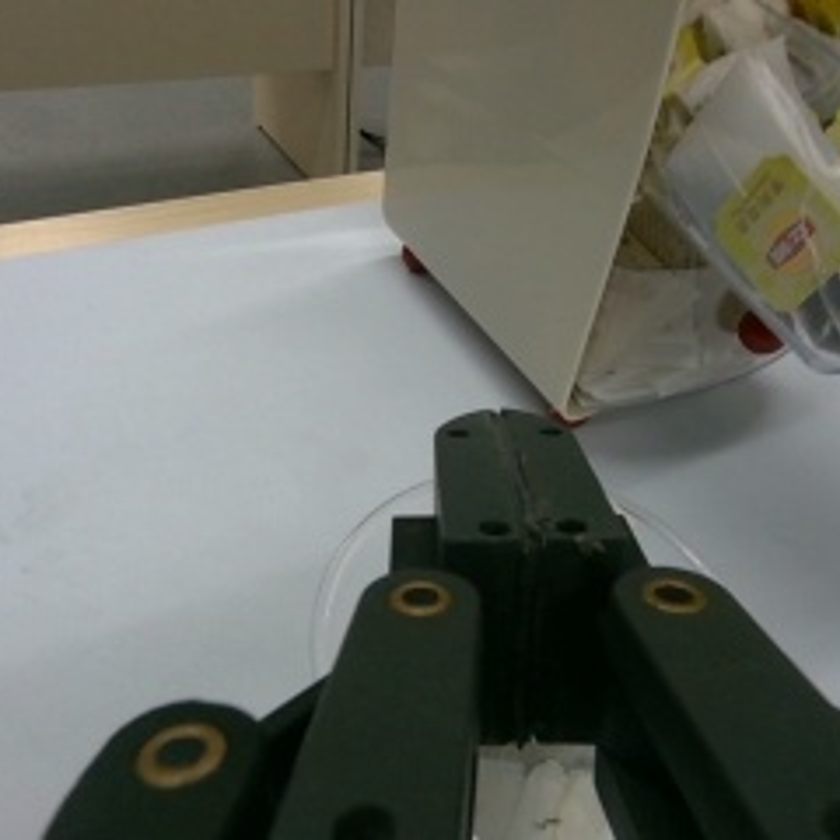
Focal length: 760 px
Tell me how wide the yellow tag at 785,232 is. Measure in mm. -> about 30 millimeters
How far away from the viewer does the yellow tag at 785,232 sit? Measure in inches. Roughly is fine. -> about 7 inches
